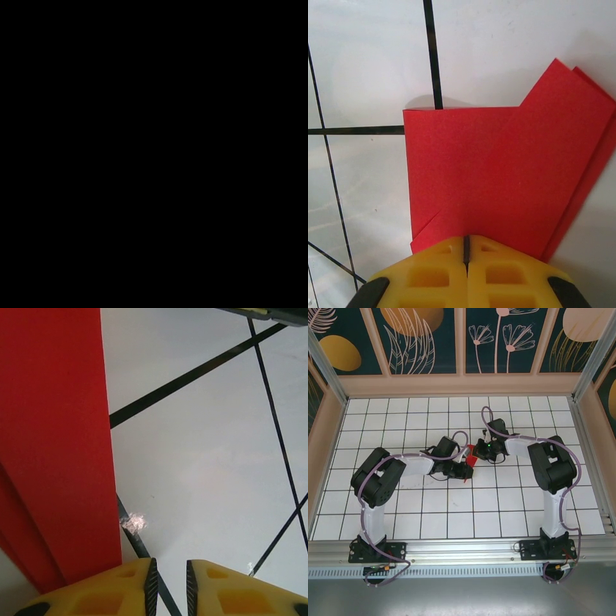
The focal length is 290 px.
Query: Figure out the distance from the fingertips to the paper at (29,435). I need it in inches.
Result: 2.3 in
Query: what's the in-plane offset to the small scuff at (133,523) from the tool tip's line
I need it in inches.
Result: left 0.5 in, then up 0.5 in
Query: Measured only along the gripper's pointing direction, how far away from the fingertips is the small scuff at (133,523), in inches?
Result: 0.4 in
